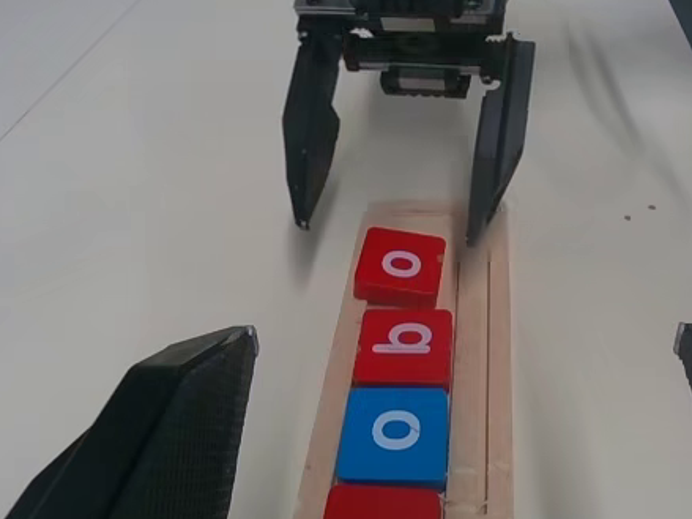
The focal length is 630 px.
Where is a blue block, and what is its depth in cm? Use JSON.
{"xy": [394, 436], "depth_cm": 18.0}
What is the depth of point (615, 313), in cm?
21.9
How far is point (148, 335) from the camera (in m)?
0.230
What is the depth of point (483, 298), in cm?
22.4
